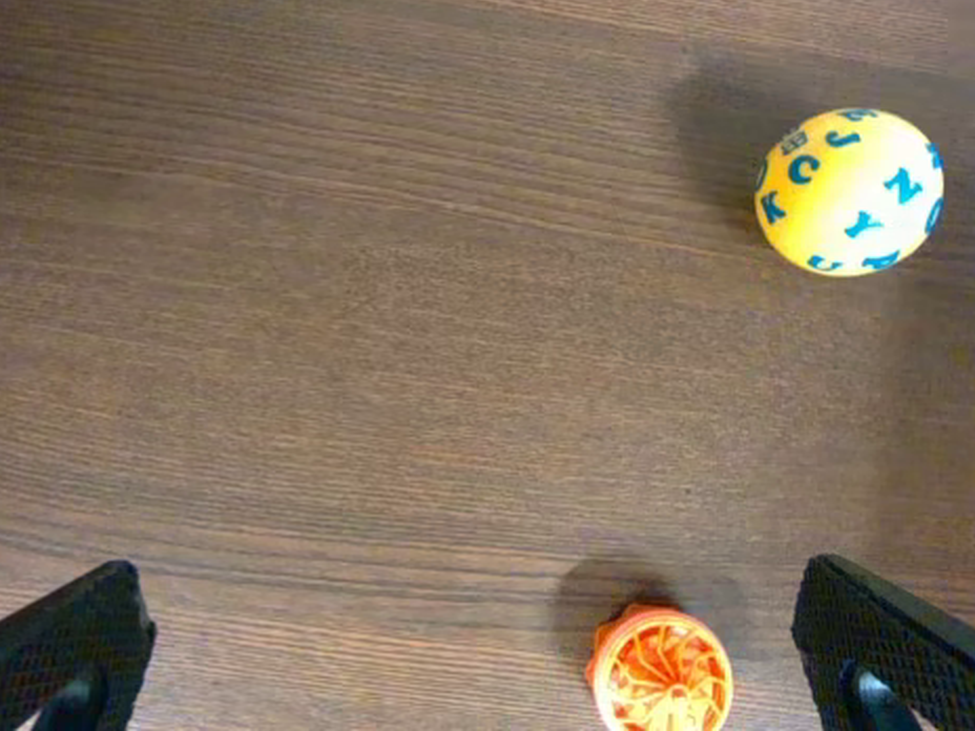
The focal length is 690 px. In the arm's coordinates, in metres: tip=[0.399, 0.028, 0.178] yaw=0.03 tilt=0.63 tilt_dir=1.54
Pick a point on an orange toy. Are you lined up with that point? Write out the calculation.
Orange toy: at (660, 675)
Going straight down, the gripper lands at: (455, 515)
Error right in the picture ≈ 0.075 m
Error up in the picture ≈ -0.055 m
Picture right, in the arm's axes = (cos(yaw), sin(yaw)) = (cos(0.03), sin(0.03)) = (1.000, 0.030)
Picture up, in the arm's axes = (-sin(yaw), cos(yaw)) = (-0.030, 1.000)
Move = error right · picture right + error up · picture up = 0.075 · (1.000, 0.030) + (-0.055) · (-0.030, 1.000) = (0.077, -0.053) m
Target = tip + move = (0.399, 0.028) + (0.077, -0.053) = (0.476, -0.025) m
Distance to move = √(0.077² + (-0.053)²) = 0.093 m
Lined up (within 0.02 m)? 0.093 ≥ 0.02, so no
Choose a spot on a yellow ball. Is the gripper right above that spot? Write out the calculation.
Yellow ball: at (847, 198)
Going straight down, the gripper lands at: (455, 515)
Error right in the picture ≈ 0.140 m
Error up in the picture ≈ 0.117 m
Picture right, in the arm's axes = (cos(yaw), sin(yaw)) = (cos(0.03), sin(0.03)) = (1.000, 0.030)
Picture up, in the arm's axes = (-sin(yaw), cos(yaw)) = (-0.030, 1.000)
Move = error right · picture right + error up · picture up = 0.140 · (1.000, 0.030) + 0.117 · (-0.030, 1.000) = (0.136, 0.121) m
Target = tip + move = (0.399, 0.028) + (0.136, 0.121) = (0.535, 0.149) m
Distance to move = √(0.136² + 0.121²) = 0.182 m
Lined up (within 0.02 m)? 0.182 ≥ 0.02, so no
